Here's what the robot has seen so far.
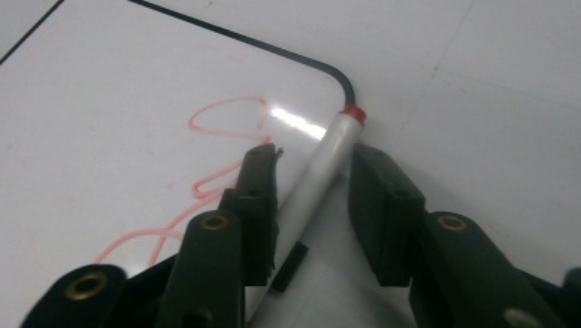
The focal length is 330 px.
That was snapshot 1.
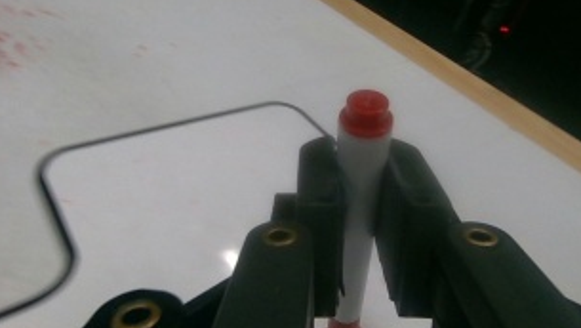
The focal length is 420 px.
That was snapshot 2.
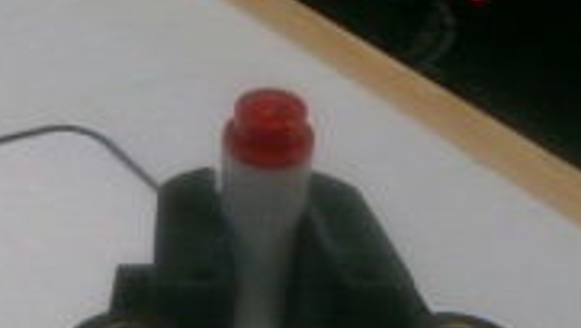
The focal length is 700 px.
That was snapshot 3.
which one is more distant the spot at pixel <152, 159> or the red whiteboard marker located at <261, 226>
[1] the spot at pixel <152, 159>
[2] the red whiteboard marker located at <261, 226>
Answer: 1
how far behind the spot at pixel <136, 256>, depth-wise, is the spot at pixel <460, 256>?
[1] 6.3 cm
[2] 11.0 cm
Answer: 1
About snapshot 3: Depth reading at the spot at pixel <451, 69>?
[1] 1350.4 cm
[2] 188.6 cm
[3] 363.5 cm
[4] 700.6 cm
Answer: 2
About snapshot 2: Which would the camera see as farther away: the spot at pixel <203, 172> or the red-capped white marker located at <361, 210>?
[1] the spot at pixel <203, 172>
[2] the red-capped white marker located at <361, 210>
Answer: 1
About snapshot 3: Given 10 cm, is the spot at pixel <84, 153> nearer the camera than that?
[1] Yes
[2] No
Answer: 2
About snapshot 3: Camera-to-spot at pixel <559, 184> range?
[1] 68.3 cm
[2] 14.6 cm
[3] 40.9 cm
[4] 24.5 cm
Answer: 3
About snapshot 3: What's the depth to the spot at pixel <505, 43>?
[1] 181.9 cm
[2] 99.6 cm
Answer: 1
